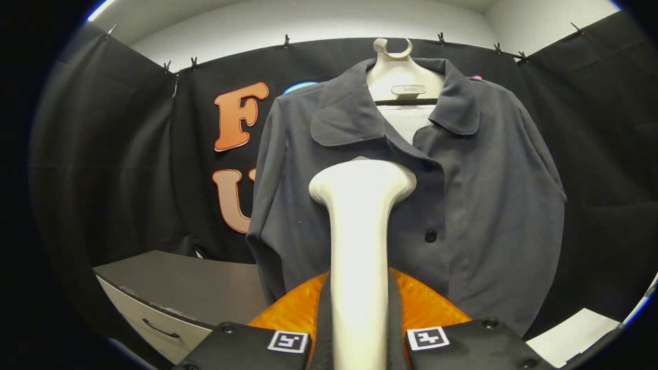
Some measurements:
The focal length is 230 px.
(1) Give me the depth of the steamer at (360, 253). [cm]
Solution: About 12.3 cm
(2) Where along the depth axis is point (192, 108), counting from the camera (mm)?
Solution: About 1021 mm
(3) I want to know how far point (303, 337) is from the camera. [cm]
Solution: About 6.7 cm
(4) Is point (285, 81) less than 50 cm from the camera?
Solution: No
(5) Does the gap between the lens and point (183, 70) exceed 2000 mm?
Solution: No
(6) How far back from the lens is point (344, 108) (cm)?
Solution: About 27.5 cm
